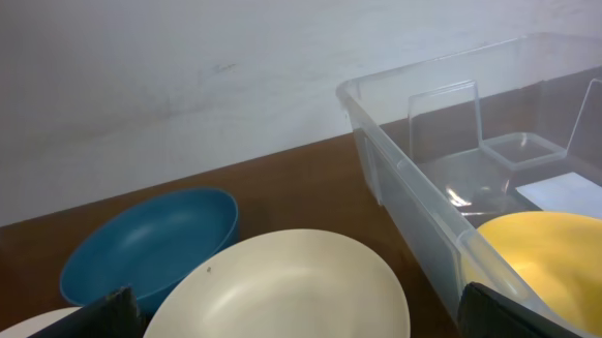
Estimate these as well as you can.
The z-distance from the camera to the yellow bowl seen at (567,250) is 251 mm.
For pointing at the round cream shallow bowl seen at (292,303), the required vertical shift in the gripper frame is down.
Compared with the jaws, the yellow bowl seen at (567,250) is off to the right.
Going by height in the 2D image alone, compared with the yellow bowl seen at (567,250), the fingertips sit lower.
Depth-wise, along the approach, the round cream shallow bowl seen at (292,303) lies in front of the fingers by 161 mm.
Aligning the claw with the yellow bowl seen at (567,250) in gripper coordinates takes 200 mm right and 83 mm down.
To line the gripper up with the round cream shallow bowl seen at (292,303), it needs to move 10 mm left.
